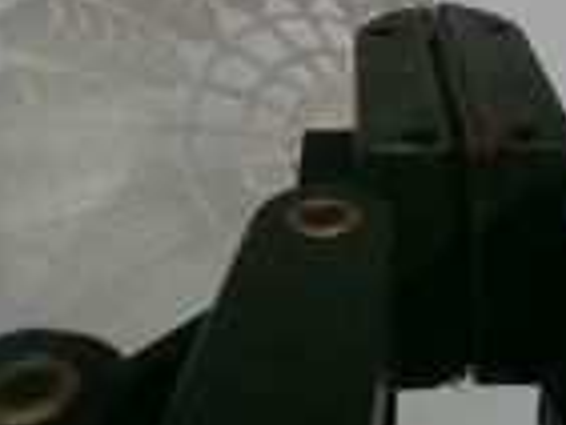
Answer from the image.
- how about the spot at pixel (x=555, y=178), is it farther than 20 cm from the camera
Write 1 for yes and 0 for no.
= 0
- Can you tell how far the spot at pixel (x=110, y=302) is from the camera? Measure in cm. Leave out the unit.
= 20.3
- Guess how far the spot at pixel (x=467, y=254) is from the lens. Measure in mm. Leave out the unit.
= 88
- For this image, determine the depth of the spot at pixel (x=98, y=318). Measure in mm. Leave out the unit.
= 202
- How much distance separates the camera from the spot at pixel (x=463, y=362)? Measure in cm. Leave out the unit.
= 9.1
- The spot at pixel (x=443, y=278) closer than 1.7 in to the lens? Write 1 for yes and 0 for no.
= 0
